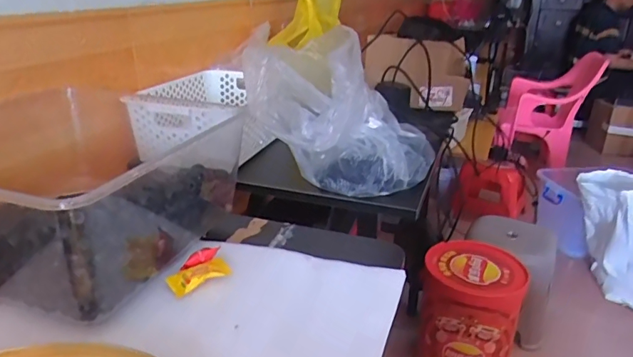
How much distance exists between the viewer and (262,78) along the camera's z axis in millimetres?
675

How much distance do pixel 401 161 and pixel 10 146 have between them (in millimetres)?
534

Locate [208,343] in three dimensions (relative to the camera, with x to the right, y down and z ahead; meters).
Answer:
(-0.093, 0.141, 0.411)

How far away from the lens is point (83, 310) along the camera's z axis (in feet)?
1.348

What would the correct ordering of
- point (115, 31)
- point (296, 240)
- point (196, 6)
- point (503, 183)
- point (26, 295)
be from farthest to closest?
1. point (503, 183)
2. point (196, 6)
3. point (115, 31)
4. point (296, 240)
5. point (26, 295)

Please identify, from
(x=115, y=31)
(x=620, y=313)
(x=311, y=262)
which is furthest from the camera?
(x=620, y=313)

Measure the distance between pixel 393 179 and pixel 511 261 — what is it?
0.792 metres

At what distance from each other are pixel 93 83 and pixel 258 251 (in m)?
0.397

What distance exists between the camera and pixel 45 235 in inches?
14.76

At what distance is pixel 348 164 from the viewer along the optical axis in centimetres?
69.8

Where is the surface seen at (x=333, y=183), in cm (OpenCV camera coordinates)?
(2.7, 0.8, 72.9)

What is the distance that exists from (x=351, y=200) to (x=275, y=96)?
0.189 m

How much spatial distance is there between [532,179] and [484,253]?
1053mm

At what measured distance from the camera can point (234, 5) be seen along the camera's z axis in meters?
1.102

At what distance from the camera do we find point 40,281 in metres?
0.407

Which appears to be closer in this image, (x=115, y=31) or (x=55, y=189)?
(x=55, y=189)

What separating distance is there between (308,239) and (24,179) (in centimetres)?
39.8

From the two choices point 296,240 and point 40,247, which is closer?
point 40,247

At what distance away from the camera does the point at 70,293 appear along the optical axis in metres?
0.404

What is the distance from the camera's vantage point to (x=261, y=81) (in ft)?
2.217

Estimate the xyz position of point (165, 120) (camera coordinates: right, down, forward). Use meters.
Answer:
(-0.238, -0.092, 0.753)

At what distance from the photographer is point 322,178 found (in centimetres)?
73.4

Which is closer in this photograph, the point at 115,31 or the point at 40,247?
the point at 40,247
